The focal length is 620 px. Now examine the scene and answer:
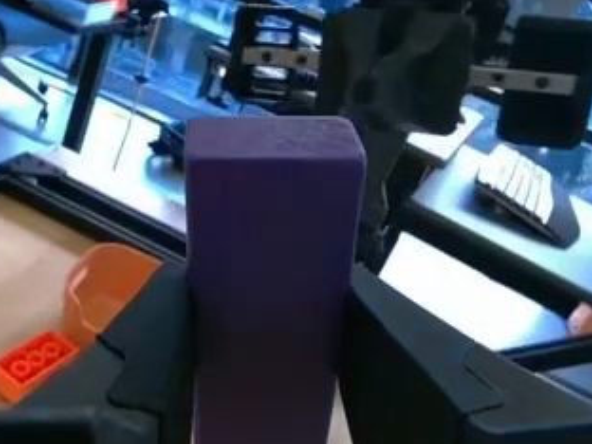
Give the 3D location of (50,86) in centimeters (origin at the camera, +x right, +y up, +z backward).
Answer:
(-136.8, 75.6, -323.5)

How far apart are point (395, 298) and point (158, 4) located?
97.92 inches

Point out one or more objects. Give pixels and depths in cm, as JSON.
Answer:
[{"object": "oblong purple block", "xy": [276, 283], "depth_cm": 9.6}]

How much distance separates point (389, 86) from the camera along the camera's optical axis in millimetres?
322

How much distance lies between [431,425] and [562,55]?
298mm

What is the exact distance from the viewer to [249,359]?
0.10m

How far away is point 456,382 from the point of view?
70mm

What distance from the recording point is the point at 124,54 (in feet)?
10.82

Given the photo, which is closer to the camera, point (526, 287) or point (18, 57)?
point (526, 287)

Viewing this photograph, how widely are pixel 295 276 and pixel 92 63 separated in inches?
90.48

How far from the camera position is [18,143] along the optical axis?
2.75 m

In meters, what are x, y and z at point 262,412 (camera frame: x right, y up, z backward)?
(-0.006, -0.033, -0.108)

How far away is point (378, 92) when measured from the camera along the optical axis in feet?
1.05

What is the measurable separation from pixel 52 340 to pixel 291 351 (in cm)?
43.5

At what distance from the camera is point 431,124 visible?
0.34 meters

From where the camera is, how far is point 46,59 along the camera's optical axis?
132.58 inches

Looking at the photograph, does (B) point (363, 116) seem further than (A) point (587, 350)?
No

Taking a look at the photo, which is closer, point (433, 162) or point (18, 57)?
point (433, 162)
